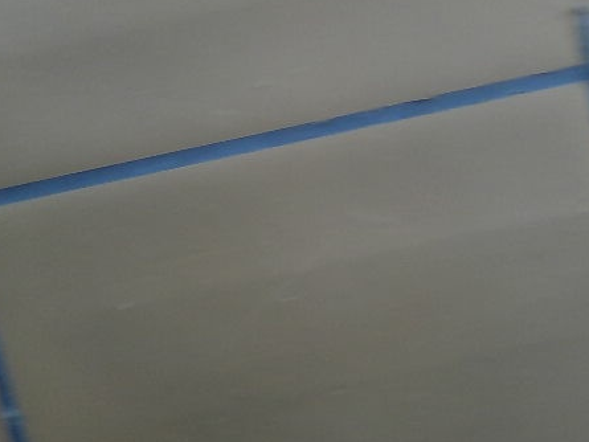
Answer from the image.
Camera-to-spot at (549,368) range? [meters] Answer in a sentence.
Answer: It's roughly 0.368 meters from the lens.
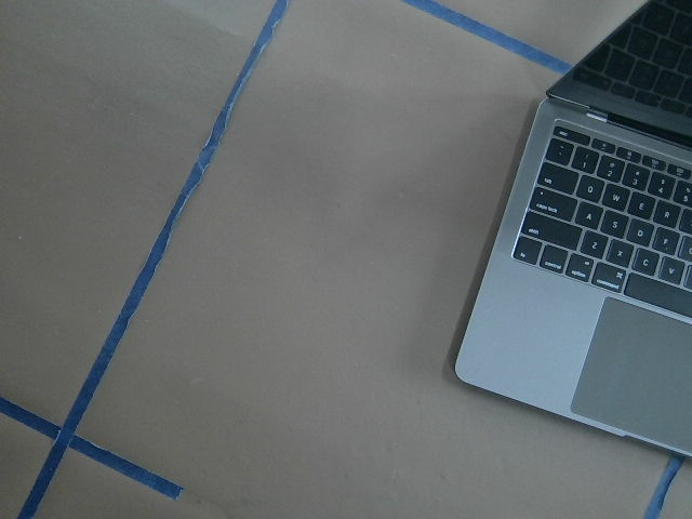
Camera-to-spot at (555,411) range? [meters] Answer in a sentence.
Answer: It's roughly 0.352 meters from the lens.
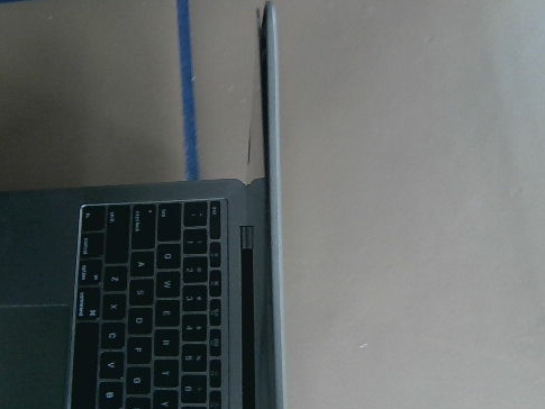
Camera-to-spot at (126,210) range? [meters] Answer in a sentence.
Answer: It's roughly 0.369 meters from the lens.
